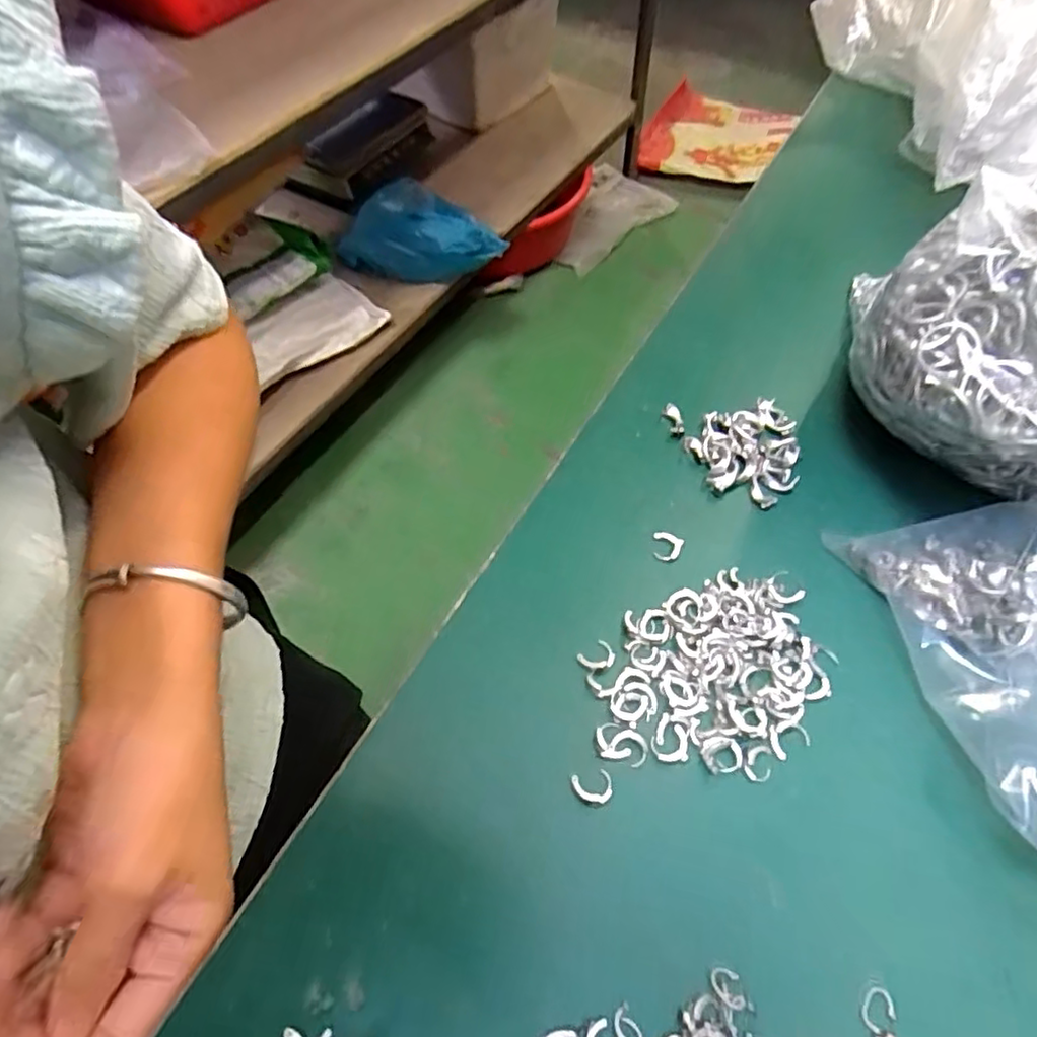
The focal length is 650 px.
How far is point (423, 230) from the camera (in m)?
1.12
